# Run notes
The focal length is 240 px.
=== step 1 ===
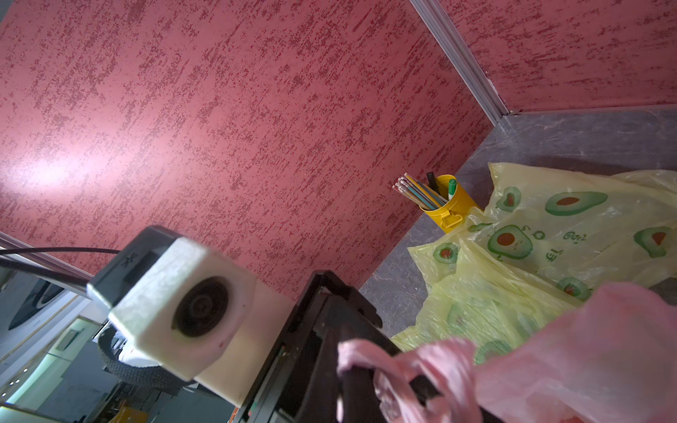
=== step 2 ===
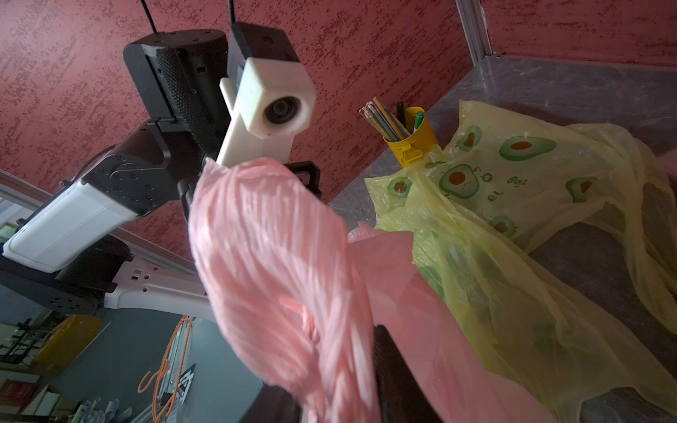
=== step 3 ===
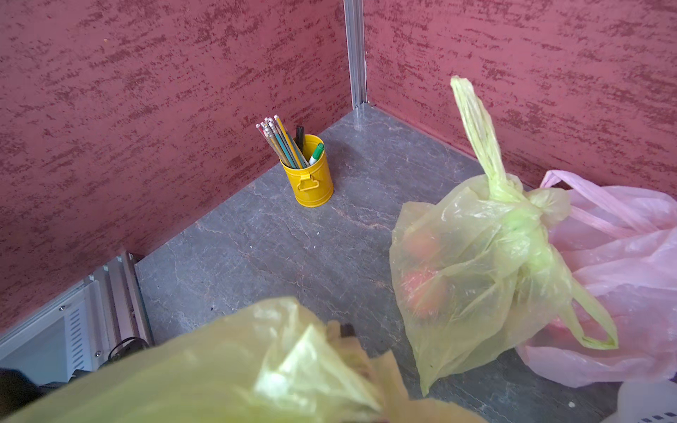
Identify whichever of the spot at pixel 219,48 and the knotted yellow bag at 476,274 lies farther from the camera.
The spot at pixel 219,48.
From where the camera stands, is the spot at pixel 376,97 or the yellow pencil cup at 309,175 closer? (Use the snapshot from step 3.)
The yellow pencil cup at 309,175.
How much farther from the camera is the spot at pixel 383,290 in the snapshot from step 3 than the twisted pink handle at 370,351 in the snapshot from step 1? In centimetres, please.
32.7 centimetres.
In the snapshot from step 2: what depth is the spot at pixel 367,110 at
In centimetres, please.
47.0 centimetres.
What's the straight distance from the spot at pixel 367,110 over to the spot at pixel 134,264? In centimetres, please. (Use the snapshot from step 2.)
46.8 centimetres.
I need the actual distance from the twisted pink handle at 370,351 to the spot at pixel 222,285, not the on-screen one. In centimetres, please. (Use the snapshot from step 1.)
5.8 centimetres.
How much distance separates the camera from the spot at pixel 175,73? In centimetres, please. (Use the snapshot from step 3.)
42.8 centimetres.
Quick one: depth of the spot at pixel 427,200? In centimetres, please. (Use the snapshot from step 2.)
38.9 centimetres.
